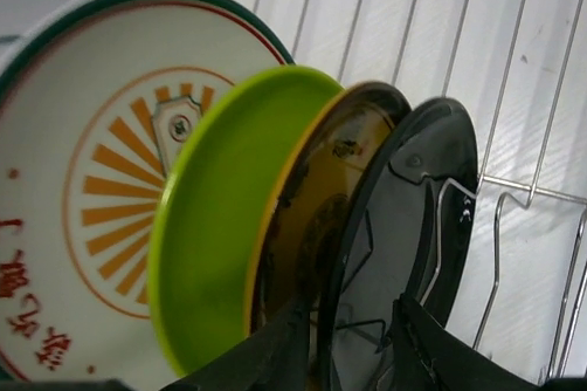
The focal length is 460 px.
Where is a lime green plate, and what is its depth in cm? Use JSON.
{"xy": [223, 176], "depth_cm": 16.5}
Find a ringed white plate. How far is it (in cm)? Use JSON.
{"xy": [88, 114], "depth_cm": 14.9}
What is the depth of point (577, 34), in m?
0.267
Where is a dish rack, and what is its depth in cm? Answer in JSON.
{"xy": [579, 53], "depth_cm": 26.7}
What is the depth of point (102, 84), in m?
0.150
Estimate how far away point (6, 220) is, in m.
0.132
